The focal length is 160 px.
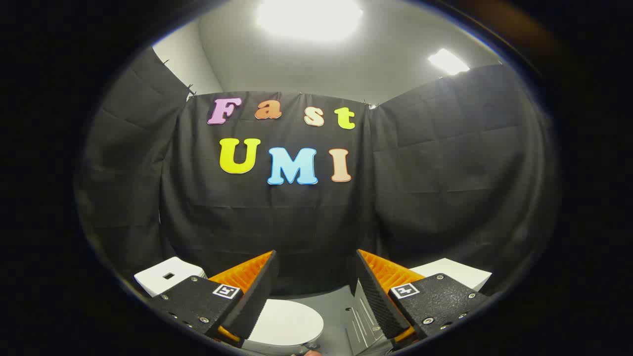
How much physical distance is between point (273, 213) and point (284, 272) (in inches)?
20.89

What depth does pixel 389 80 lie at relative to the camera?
216.4cm

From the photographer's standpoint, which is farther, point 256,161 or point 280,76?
point 280,76

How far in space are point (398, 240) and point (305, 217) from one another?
0.685 meters

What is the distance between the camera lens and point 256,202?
3.543ft

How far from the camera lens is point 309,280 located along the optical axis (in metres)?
1.096

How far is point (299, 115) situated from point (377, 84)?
2082 millimetres

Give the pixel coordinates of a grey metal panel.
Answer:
(363, 316)

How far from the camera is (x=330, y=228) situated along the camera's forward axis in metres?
1.197

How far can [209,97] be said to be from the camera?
3.654 feet

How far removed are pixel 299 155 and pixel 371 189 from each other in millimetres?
649

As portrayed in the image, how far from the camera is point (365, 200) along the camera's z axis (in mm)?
1269

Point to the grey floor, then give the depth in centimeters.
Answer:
(330, 298), 107.1 centimeters

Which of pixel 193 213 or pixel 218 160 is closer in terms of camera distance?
pixel 193 213

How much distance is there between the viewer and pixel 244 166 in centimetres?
111.8

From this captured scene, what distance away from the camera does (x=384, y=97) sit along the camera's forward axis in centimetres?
250.9

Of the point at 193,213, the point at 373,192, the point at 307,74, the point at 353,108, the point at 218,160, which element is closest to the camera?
the point at 193,213

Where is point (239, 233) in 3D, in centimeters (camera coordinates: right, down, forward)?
(-58.0, 39.6, 100.3)

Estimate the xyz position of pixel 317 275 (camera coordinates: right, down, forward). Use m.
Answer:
(-0.028, 0.848, 1.124)
